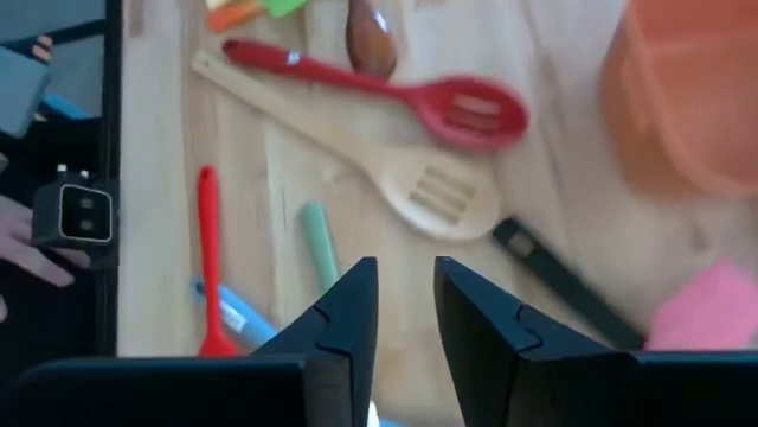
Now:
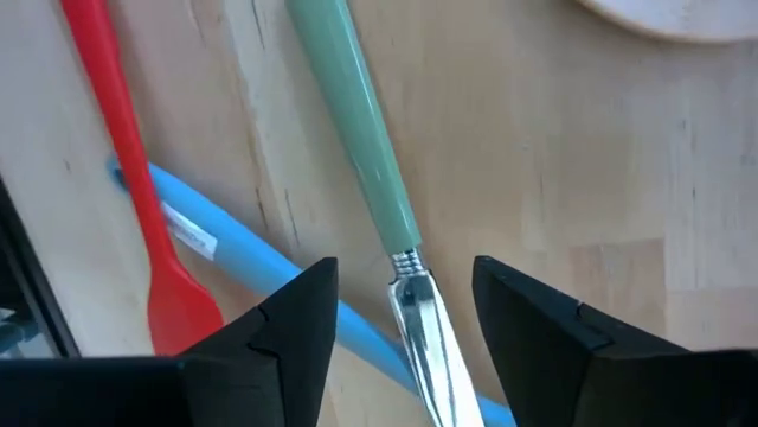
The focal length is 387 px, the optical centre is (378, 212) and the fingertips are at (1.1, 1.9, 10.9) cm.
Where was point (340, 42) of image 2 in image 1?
[320, 229]
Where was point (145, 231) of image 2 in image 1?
[208, 314]
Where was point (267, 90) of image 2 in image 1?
[284, 251]
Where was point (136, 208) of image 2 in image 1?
[207, 301]
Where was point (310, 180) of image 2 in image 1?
[298, 296]
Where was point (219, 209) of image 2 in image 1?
[249, 307]
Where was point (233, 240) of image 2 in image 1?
[254, 322]
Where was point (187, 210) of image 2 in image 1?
[234, 305]
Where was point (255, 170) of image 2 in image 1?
[270, 291]
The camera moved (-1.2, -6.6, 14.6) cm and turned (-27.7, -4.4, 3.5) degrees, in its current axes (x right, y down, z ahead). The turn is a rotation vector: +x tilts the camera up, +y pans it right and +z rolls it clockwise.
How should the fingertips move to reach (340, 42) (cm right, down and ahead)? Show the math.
Match in image 1: (320, 229)
Lens distortion: small
Without the rotation = (320, 229) rotated by (27.7, 4.4, -3.5) degrees = (341, 34)
Disparity in y = 34 − 42 = -8 px, too small to triangulate
Depth by eye ≈ 12.1 cm
Right of the camera = (x − centre x) × depth ÷ focal length = (340 − 378) × 12.1 ÷ 387 = -1.2 cm
Down from the camera = (y − centre y) × depth ÷ focal length = (42 − 212) × 12.1 ÷ 387 = -5.3 cm
Offset = (right, down, depth) − fingertips = (-1.2, -5.3, 12.1) − (1.1, 1.9, 10.9) = (-2.3, -7.2, 1.2) cm
Between the fingers? no
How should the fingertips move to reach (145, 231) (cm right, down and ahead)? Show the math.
Match in image 1: (208, 314)
Lens distortion: small
Without the rotation = (208, 314) rotated by (27.7, 4.4, -3.5) degrees = (245, 132)
Disparity in x = 245 − 145 = 100 px
Pixels from centre = 245 − 378 = -133 px
Depth = (focal length × move right − pixels from centre × move ahead) ÷ disparity = (387 × (-1.2) − (-133) × 14.6) ÷ 100 = (-464.4 − (-1941.8)) ÷ 100 = 1477.4 ÷ 100 = 14.8 cm
Right of the camera = (x − centre x) × depth ÷ focal length = (145 − 378) × 14.8 ÷ 387 = -8.9 cm
Down from the camera = (y − centre y) × depth ÷ focal length = (231 − 212) × 14.8 ÷ 387 = 0.7 cm
Offset = (right, down, depth) − fingertips = (-8.9, 0.7, 14.8) − (1.1, 1.9, 10.9) = (-10.0, -1.2, 3.9) cm
Between the fingers? no
